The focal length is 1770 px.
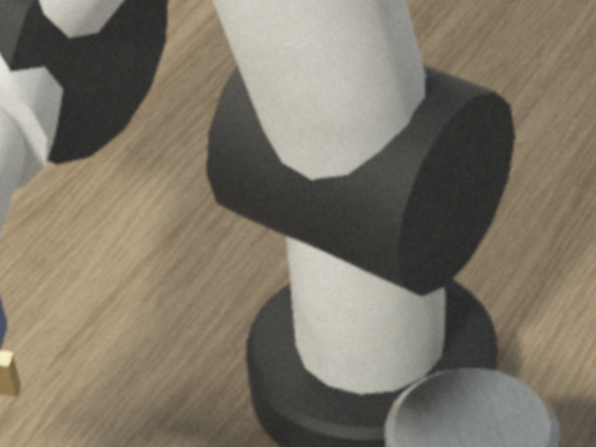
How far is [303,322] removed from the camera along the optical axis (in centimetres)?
86.0

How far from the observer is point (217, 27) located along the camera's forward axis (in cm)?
116.8

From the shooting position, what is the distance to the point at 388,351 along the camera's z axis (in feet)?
2.787

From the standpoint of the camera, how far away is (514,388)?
76.3 centimetres

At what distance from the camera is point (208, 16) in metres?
1.178
